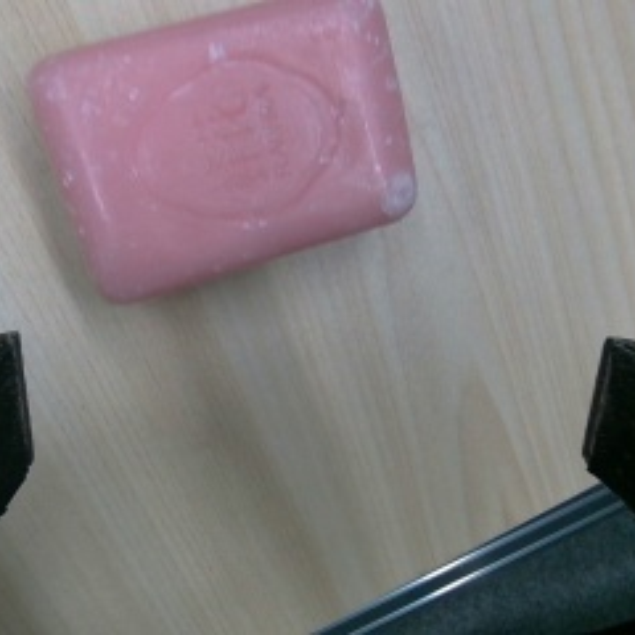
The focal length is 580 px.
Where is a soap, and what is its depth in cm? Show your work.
Pixel: (223, 144)
Edges: (60, 185), (399, 101)
Size in pixels = √((399 - 60)² + (185 - 101)²) = 349 px
Real size ≈ 7.3 cm
Depth = focal length · real size / size in pixels = 580 · 7.3 / 349 = 12.1 cm
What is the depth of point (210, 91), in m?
0.115
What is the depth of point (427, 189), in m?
0.158
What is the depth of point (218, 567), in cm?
17.2
